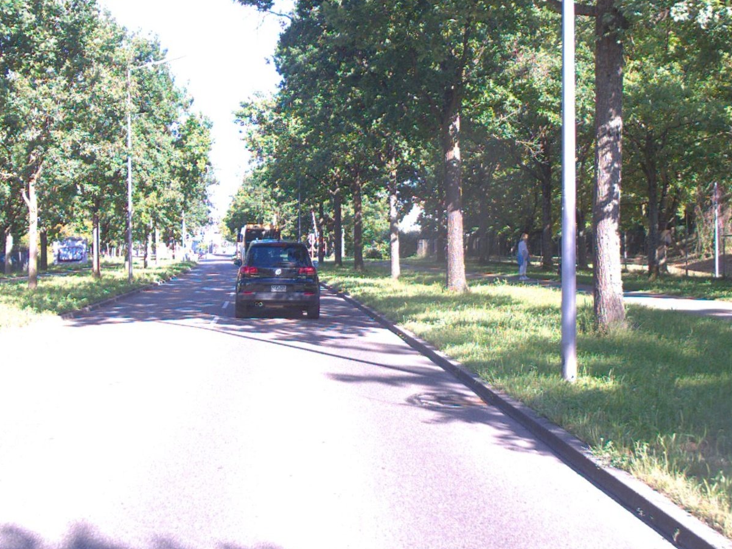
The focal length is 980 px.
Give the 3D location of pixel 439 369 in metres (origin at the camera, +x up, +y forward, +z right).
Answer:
(-1.16, 12.71, 0.93)

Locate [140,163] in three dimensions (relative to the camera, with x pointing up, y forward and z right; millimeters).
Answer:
(4400, 40364, -9391)

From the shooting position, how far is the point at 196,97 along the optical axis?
176 feet

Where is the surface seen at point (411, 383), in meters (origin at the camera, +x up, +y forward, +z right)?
(-1.20, 11.48, 0.52)

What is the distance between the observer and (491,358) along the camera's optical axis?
11.9 metres

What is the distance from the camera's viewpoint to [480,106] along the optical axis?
26.1 m

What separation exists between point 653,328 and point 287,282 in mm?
8017

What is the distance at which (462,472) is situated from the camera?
23.0 ft

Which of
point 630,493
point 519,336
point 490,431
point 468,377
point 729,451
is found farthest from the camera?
point 519,336

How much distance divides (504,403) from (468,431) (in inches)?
59.4

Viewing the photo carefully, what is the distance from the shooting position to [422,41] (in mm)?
18222

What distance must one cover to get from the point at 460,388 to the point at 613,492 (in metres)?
4.79

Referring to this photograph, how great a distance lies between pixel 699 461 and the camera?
22.0 feet

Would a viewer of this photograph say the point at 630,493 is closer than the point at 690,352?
Yes

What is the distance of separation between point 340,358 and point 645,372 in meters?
4.76

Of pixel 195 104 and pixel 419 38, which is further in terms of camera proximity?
pixel 195 104

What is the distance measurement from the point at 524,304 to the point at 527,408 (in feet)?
43.3

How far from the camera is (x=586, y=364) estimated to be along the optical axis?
11.3m

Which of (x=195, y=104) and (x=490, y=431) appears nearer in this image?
(x=490, y=431)

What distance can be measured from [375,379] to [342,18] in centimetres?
893

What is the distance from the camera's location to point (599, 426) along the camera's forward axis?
7883 mm

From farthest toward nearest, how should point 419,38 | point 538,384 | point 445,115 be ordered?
point 445,115 > point 419,38 > point 538,384

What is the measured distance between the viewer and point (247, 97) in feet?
160
